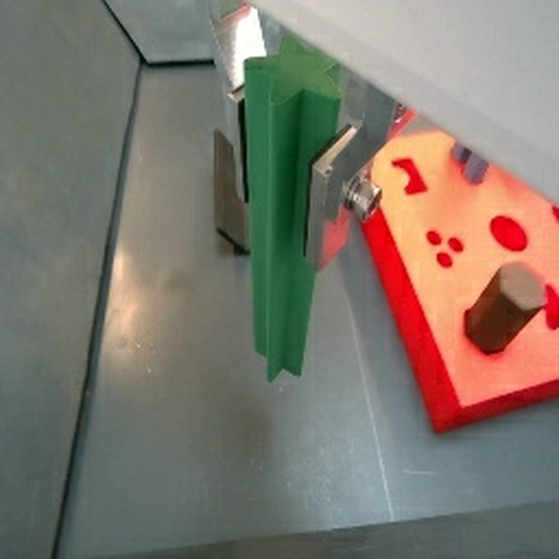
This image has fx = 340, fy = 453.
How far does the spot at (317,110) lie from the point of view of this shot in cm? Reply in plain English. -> It's 12.8cm away.
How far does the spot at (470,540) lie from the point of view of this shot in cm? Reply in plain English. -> It's 23.5cm away.
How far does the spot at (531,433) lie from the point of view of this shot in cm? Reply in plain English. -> It's 29.1cm away.
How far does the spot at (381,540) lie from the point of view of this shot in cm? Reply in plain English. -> It's 24.0cm away.
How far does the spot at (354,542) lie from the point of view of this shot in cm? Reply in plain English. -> It's 23.9cm away.
